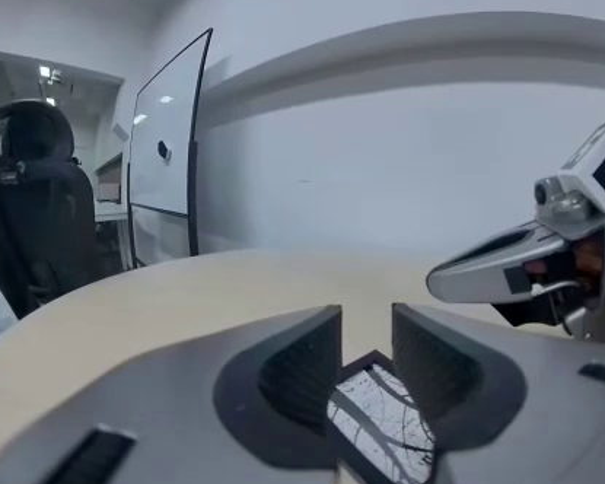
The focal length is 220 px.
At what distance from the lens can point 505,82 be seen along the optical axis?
0.364m

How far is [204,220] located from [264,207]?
64.2cm

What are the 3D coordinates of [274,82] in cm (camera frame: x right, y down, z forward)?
(-17.7, -76.7, 92.9)

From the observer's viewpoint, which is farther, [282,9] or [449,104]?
[282,9]

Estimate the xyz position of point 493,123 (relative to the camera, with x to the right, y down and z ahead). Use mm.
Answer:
(558, -345, 429)

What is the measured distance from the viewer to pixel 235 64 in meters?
0.873

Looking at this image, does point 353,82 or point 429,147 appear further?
point 353,82

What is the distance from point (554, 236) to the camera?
3.21 inches

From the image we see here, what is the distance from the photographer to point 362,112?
0.695 meters

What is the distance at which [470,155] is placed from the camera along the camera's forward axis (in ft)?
1.646

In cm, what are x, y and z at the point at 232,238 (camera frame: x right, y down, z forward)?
(-41.6, -1.6, 134.6)

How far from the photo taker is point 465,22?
31.2 centimetres

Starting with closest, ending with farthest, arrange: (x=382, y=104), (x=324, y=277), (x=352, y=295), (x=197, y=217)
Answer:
(x=352, y=295)
(x=324, y=277)
(x=382, y=104)
(x=197, y=217)

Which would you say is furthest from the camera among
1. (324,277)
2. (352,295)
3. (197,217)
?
(197,217)

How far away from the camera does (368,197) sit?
2.481ft

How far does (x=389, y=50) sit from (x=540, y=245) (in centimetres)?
84.0

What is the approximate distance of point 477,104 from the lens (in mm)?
443

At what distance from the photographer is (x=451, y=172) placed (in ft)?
1.814

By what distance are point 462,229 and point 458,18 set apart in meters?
0.659

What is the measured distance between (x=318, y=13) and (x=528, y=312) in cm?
102.4

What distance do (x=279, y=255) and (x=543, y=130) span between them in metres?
0.932

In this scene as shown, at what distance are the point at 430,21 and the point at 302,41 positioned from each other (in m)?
0.472

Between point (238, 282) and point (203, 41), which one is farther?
point (203, 41)
